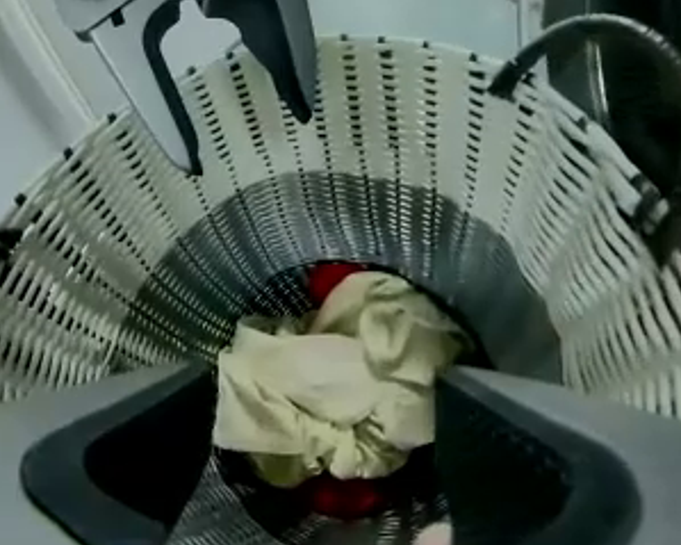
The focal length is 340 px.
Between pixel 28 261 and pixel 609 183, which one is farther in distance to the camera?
pixel 28 261

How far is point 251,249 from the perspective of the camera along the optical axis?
40.9 cm

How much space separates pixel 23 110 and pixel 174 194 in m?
0.697

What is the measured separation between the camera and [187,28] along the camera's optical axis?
0.993 m

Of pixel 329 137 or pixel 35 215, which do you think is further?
pixel 329 137

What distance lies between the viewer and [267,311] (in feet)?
1.542

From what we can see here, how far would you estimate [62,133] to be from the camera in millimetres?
673

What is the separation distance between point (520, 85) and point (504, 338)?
9.03 inches

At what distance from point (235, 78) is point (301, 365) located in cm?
30.8

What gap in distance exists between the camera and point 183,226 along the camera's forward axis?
1.055 feet

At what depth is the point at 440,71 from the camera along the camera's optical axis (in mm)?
209

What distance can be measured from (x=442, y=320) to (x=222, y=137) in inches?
12.20

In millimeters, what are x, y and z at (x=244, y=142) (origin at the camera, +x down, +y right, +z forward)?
(-130, -97, 322)

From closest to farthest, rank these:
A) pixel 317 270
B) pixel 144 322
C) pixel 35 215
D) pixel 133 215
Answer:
pixel 35 215 < pixel 133 215 < pixel 144 322 < pixel 317 270

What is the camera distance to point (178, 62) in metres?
1.005

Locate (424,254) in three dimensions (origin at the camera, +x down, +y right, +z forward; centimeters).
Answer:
(-1.9, 9.2, 37.3)

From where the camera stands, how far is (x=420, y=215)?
33.5 centimetres

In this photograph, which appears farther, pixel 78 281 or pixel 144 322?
pixel 144 322

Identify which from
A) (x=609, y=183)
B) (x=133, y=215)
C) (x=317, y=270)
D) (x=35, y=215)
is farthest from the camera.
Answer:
(x=317, y=270)

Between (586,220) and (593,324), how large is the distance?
5.7cm

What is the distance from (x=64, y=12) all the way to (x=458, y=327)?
43.1cm

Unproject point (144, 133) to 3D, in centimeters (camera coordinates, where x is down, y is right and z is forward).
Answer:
(-11.1, -16.5, 24.5)

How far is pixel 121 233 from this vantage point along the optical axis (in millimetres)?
262
